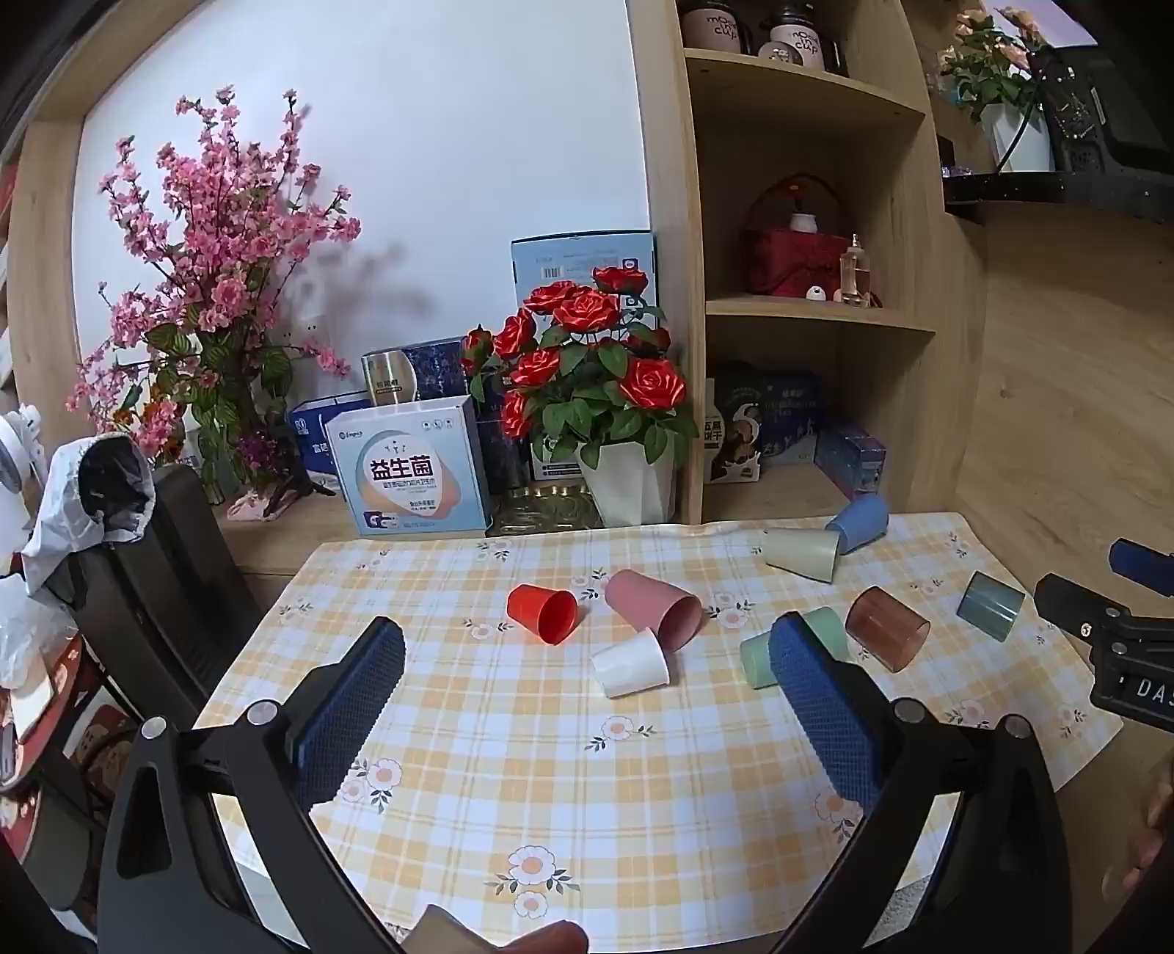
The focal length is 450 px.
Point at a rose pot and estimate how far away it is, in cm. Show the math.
Location: (629, 488)
Opposite edges: (587, 486), (674, 481)
Apparent size = √((674 - 587)² + (486 - 481)²) = 87 px
True size ≈ 13.5 cm
Distance = focal length · true size / apparent size = 450 · 13.5 / 87 = 69.8 cm
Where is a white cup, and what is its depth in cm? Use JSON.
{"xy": [629, 667], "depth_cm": 41.5}
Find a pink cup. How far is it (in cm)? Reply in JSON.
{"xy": [662, 607], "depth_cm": 45.8}
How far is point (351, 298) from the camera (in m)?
0.87
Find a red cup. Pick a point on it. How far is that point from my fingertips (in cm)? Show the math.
Where the fingertips would meet: at (582, 605), depth ≈ 13.1 cm
Red cup: at (544, 610), depth ≈ 49.2 cm
Ahead = object depth - fingertip depth = 49.2 - 13.1 = 36.1 cm
Right of the fingertips ≈ -4.4 cm
Down from the fingertips ≈ 10.3 cm
Total distance = √(ahead² + right² + down²) = √(36.1² + (-4.4)² + 10.3²) = 37.8 cm
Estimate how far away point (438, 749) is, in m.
0.38
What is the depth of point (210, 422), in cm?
81.8
